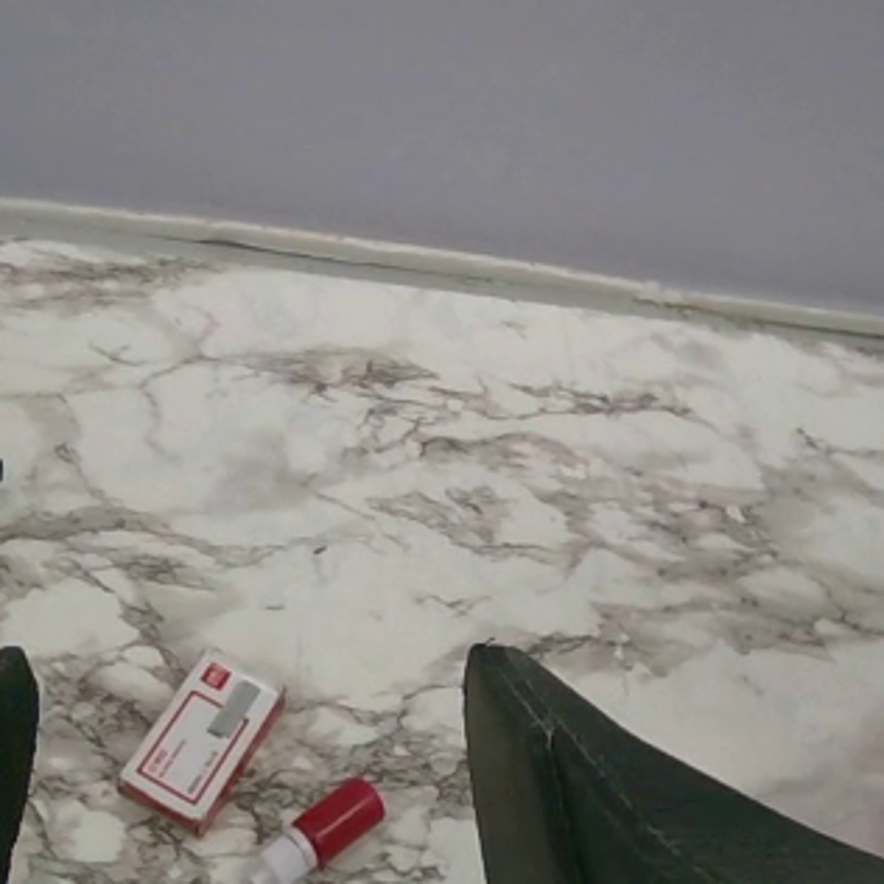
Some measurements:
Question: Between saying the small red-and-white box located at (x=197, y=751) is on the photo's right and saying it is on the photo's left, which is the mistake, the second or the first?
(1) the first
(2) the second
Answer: (1)

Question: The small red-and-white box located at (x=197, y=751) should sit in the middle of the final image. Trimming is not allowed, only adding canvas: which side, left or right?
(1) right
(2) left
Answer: (2)

